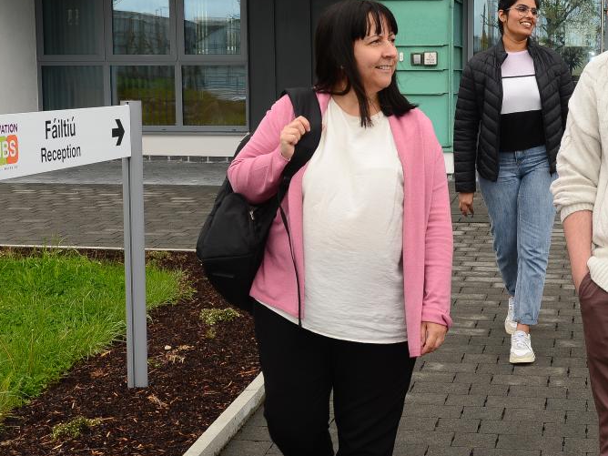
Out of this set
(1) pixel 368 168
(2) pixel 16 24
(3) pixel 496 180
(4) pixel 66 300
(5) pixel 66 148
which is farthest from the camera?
(2) pixel 16 24

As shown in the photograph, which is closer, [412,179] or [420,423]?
[412,179]

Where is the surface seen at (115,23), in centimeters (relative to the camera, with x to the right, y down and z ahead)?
(-241, -263, 1677)

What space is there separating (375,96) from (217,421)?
78.0 inches

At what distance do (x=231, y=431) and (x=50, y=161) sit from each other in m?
1.32

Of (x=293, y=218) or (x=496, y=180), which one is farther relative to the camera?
(x=496, y=180)

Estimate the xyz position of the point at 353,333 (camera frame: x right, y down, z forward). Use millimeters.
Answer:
(132, 280, 3406)

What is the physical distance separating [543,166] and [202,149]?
10909mm

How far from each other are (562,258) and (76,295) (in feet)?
12.2

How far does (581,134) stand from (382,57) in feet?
1.85

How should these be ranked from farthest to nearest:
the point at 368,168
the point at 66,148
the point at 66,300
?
the point at 66,300, the point at 66,148, the point at 368,168

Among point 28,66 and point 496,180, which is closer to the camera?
point 496,180

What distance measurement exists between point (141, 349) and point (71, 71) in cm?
1186

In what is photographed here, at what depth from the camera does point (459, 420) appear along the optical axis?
5200 mm

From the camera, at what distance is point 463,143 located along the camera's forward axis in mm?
6150

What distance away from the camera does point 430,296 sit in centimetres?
346

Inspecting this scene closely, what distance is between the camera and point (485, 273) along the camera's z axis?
8.57 m

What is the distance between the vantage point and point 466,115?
6.14 metres

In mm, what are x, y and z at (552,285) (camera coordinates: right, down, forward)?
(1616, 374, 8236)

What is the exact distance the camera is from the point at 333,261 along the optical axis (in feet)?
11.1

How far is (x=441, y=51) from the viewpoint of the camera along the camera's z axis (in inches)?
534

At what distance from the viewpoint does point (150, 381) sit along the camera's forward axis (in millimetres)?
5834

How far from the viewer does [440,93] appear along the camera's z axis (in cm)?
1365
